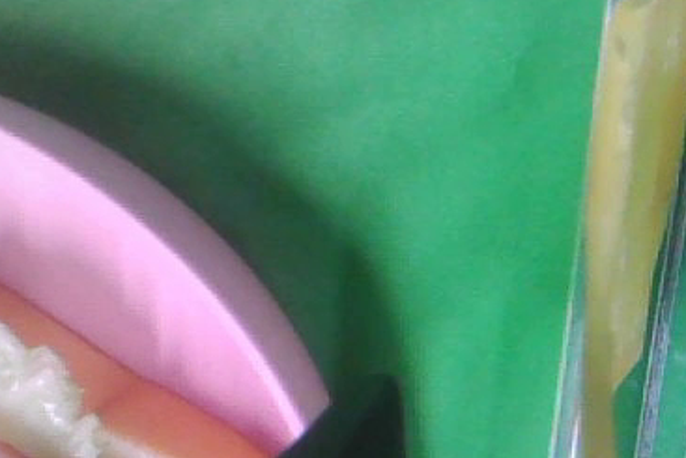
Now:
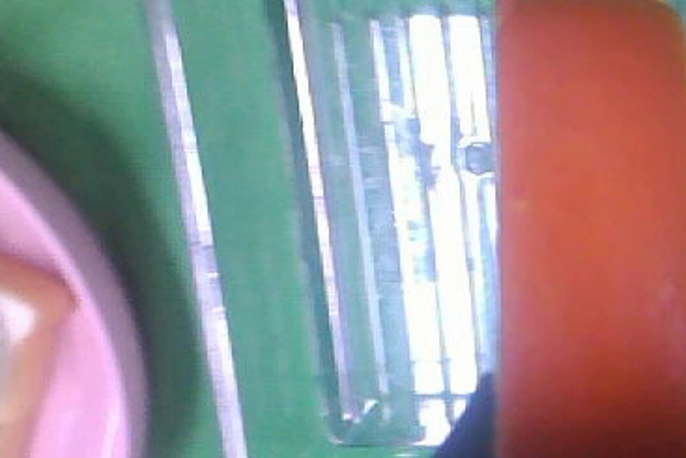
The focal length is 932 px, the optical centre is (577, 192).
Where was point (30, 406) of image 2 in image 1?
out of view
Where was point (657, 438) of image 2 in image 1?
moved
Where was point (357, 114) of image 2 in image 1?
out of view
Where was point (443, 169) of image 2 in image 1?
out of view
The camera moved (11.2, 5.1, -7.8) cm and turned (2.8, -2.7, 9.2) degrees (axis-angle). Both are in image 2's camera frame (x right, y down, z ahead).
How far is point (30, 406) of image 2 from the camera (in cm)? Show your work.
Match in image 1: out of view, so can't triangulate
Depth ≈ 30.5 cm
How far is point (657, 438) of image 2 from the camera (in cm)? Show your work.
Match in image 1: it moved, so can't triangulate
Depth ≈ 8.1 cm
